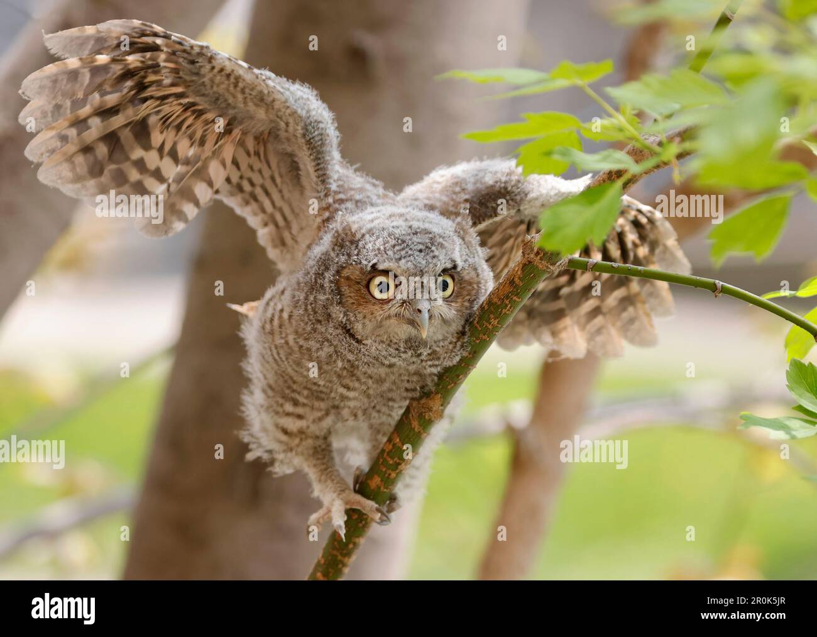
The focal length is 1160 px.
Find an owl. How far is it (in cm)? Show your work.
Pixel: (323, 240)
Edges: (29, 78), (618, 353)
Size in pixels = √((618 − 29)² + (353 − 78)²) = 650 px
True size ≈ 27.0 cm
Depth = focal length × true size / size in pixels = 1160 × 27.0 / 650 = 48.2 cm
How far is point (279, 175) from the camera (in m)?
0.508
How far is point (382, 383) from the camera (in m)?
0.478
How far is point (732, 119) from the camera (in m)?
0.260
